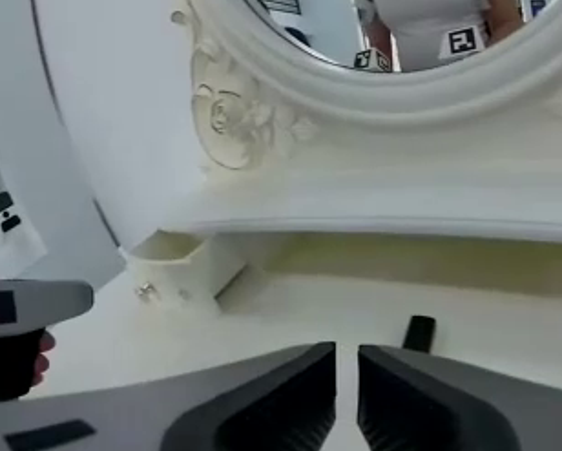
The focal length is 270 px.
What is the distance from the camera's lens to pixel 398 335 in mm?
200

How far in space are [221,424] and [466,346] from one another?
0.19 meters

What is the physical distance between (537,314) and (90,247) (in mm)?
1273

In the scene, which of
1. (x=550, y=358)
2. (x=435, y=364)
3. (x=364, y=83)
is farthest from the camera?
(x=364, y=83)

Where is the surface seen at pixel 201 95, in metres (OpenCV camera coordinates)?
(-0.120, -0.183, 0.379)

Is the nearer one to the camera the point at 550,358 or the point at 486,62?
the point at 550,358

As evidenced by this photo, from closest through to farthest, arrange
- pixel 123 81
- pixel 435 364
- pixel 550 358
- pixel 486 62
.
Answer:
1. pixel 435 364
2. pixel 550 358
3. pixel 486 62
4. pixel 123 81

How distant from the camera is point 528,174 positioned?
0.584 feet

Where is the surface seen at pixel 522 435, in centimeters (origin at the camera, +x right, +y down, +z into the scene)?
(4.4, 4.4, 3.4)

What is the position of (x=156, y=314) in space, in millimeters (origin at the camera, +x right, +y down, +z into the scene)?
(-158, 111, 340)

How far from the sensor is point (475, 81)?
6.80 inches

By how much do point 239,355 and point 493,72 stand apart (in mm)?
328

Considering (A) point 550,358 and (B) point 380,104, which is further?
(B) point 380,104

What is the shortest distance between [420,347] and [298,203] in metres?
0.17

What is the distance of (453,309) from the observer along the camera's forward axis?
0.20 m

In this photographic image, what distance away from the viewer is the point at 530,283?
0.580 feet

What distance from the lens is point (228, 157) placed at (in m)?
0.41

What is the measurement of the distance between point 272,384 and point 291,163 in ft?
0.99

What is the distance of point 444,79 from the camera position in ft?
0.62

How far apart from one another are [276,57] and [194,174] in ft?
1.09

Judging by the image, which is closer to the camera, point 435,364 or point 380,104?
point 435,364

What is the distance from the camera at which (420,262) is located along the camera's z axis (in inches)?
10.24

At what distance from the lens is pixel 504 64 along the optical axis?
0.15m
